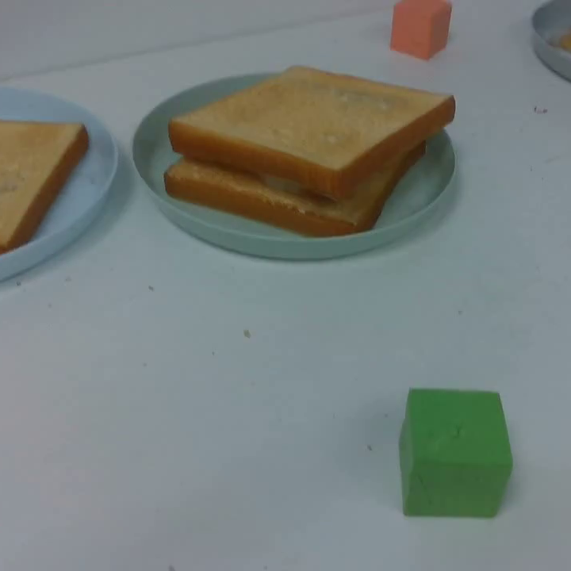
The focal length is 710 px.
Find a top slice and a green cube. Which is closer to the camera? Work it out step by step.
Top slice: at (316, 125), depth ≈ 37.4 cm
Green cube: at (454, 434), depth ≈ 25.0 cm
Depths: 25.0 < 37.4
Answer: green cube
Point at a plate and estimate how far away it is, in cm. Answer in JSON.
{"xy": [247, 236], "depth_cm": 35.2}
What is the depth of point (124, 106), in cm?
46.6
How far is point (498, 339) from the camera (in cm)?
33.7
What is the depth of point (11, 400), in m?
0.285
